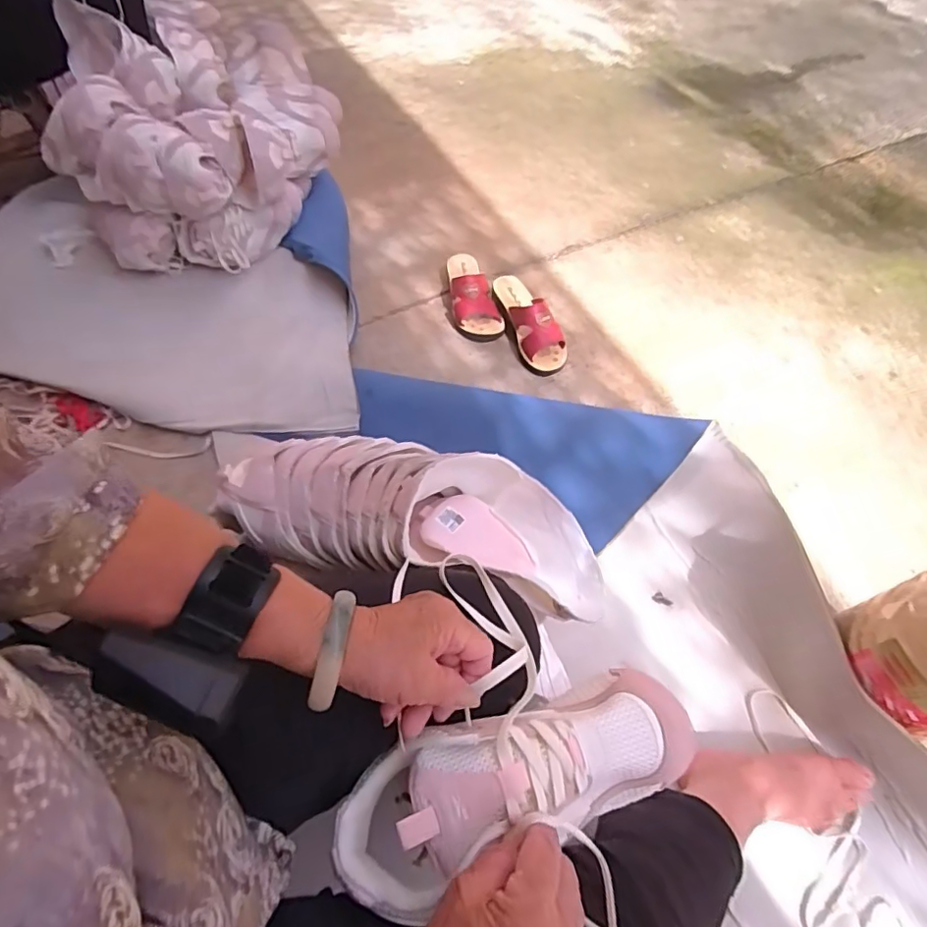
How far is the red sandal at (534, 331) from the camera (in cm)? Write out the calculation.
Edges: (512, 275), (554, 373)
True size ≈ 20.2 cm
Size in the image = √((554 - 512)² + (373 - 275)²) = 107 px
Focal length ≈ 550 px
Depth = focal length · true size / size in the image = 550 · 20.2 / 107 = 103.8 cm
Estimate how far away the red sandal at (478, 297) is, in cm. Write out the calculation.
Edges: (452, 255), (487, 340)
True size ≈ 18.2 cm
Size in the image = √((487 - 452)² + (340 - 255)²) = 92 px
Depth = focal length · true size / size in the image = 550 · 18.2 / 92 = 108.8 cm
